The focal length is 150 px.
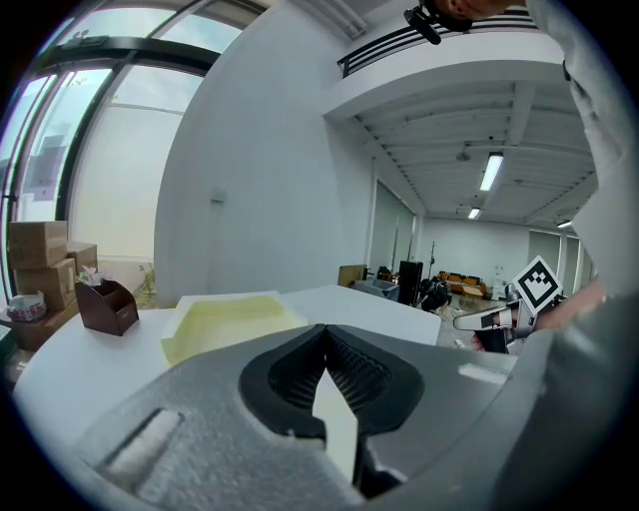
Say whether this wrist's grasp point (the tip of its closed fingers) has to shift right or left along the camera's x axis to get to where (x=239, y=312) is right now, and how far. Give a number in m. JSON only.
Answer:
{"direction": "left", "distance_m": 0.258}

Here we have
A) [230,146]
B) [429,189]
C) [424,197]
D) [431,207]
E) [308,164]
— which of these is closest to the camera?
[230,146]

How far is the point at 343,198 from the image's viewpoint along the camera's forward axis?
1.714 meters

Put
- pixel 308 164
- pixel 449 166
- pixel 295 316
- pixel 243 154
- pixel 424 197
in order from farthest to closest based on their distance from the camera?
pixel 424 197 → pixel 449 166 → pixel 308 164 → pixel 243 154 → pixel 295 316

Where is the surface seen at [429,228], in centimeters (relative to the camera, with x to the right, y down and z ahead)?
(378.9, -82.6, 461.9)

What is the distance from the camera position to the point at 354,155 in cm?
176.5

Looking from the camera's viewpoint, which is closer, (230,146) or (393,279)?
(230,146)

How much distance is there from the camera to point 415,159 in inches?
85.31

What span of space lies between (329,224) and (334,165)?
66.8cm

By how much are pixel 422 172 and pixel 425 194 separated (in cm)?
129.4

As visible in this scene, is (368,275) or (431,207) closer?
(368,275)

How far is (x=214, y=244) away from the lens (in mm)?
862

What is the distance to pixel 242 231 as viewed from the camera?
98.5 cm

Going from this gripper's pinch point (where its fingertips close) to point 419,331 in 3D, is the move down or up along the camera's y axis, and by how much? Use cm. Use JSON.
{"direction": "down", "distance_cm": 20.8}

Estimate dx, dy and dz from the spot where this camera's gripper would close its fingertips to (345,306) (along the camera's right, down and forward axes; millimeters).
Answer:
(90, 175, 483)

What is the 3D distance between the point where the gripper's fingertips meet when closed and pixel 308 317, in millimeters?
405

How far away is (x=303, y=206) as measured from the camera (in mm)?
1324

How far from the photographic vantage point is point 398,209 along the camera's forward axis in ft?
11.783

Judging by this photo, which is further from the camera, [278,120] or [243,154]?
[278,120]

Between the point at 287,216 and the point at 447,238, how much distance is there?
213.97 inches

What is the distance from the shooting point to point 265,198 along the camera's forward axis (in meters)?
1.069

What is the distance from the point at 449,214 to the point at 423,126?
4.130 metres

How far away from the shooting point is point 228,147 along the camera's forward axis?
805 mm

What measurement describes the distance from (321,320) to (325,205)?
1276 mm

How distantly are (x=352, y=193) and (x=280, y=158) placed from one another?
1041 mm

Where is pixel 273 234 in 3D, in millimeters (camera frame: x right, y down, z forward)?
(-389, -139, 1160)

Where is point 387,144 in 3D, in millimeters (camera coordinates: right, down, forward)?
(1034, -1690, 1965)
